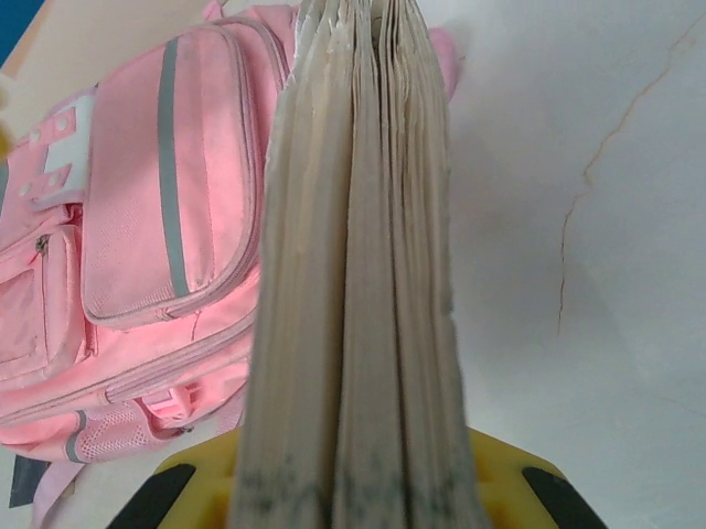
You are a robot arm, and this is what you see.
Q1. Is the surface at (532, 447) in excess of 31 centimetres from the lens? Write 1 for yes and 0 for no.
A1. 0

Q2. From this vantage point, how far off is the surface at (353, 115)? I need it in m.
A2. 0.076 metres.

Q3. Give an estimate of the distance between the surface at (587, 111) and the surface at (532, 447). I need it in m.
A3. 0.179 metres.

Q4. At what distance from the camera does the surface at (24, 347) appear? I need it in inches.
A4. 11.8 inches.

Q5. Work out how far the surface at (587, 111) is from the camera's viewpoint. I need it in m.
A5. 0.233 metres.

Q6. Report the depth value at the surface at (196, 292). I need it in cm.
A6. 25.1 centimetres.

